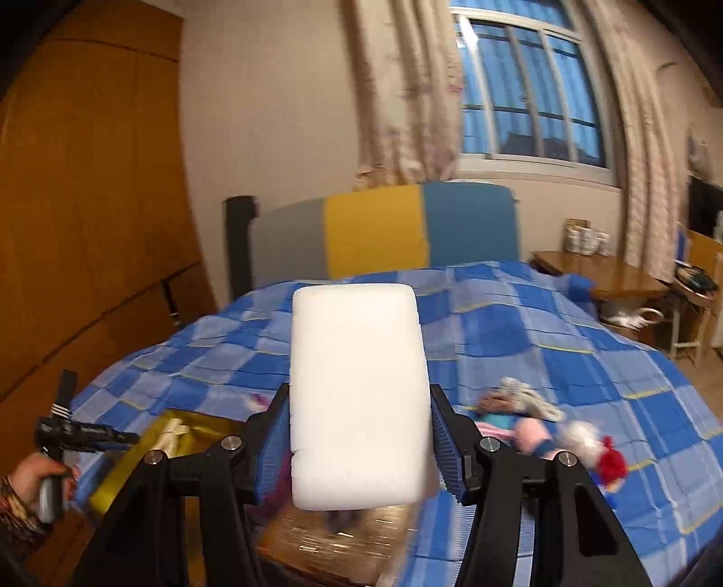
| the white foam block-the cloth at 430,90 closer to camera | the white foam block |
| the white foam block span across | 0.054 meters |
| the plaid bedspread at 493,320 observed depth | 0.611 meters |
